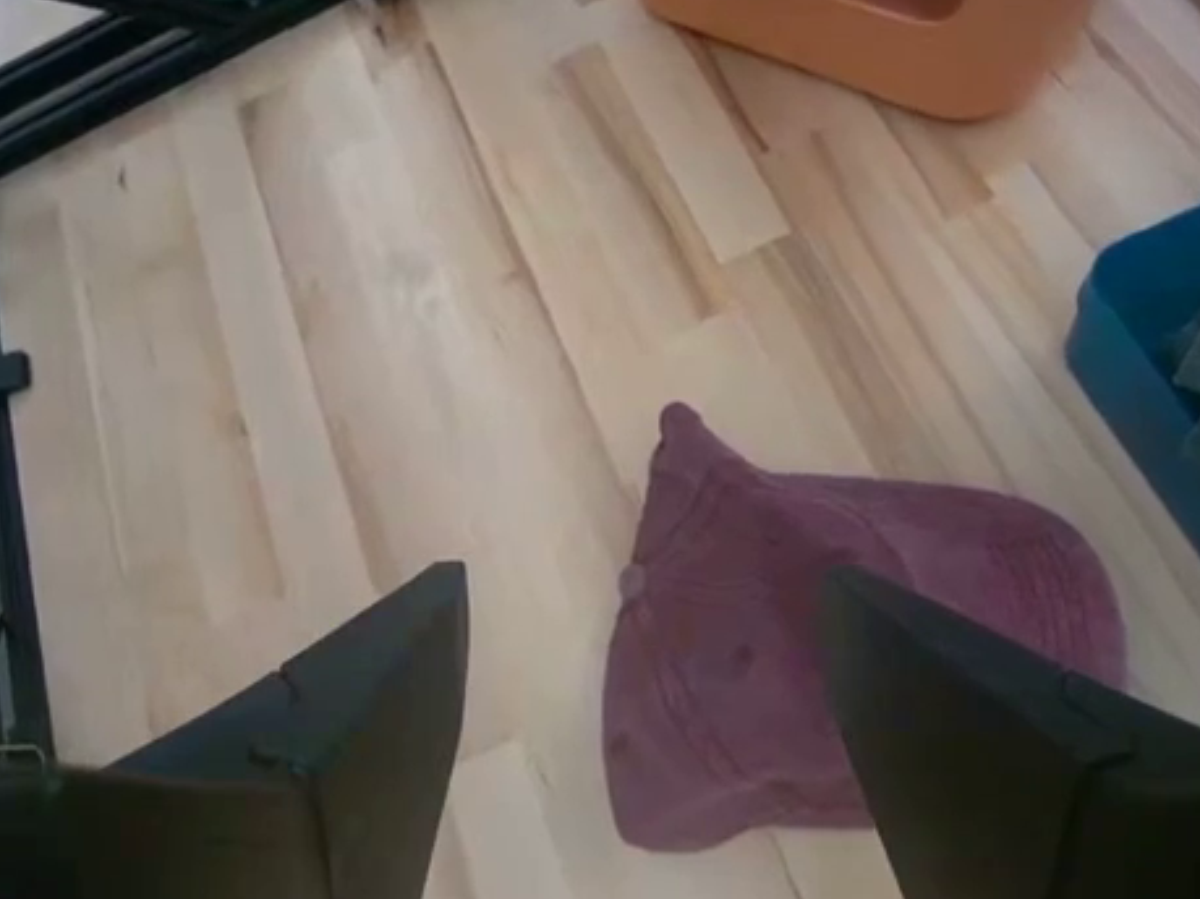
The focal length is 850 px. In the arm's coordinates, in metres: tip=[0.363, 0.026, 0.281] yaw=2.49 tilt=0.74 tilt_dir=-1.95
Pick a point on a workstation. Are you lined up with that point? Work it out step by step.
Workstation: at (385, 226)
Spot straight below the gripper: (752, 709)
Gap right in the picture: about -0.195 m
Gap up in the picture: about 0.281 m
Picture right, in the arm's axes = (cos(yaw), sin(yaw)) = (cos(2.49), sin(2.49)) = (-0.795, 0.606)
Picture up, in the arm's axes = (-sin(yaw), cos(yaw)) = (-0.606, -0.795)
Move = gap right * picture right + gap up * picture up = -0.195 * (-0.795, 0.606) + 0.281 * (-0.606, -0.795) = (-0.015, -0.342) m
Target = tip + move = (0.363, 0.026) + (-0.015, -0.342) = (0.348, -0.316) m
Length of the move = sqrt((-0.015)^2 + (-0.342)^2) = 0.342 m
Lined up (within 0.02 m)? 0.342 >= 0.02, so no
